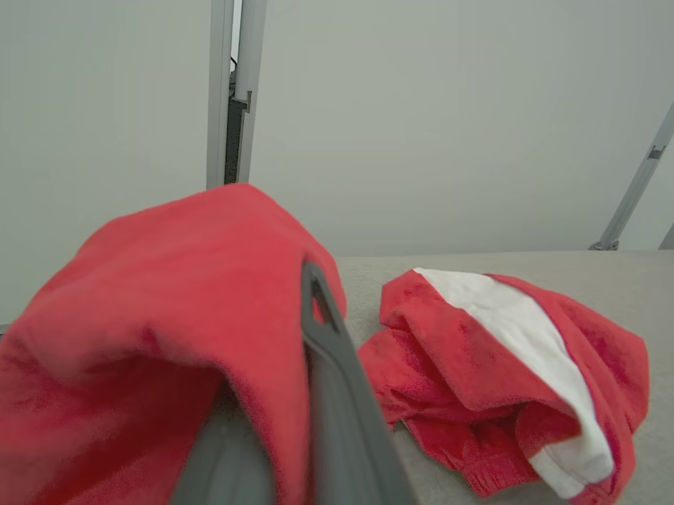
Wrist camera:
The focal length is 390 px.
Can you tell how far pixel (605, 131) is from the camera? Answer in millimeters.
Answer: Close to 984 mm.
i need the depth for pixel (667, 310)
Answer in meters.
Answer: Estimated at 0.480 m.
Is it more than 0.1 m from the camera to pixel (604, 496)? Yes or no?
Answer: yes
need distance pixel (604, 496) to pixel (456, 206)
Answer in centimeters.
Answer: My estimate is 77.2 cm.
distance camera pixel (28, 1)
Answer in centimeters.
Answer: Depth: 43.3 cm.
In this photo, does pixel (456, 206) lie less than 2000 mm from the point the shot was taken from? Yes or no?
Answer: yes
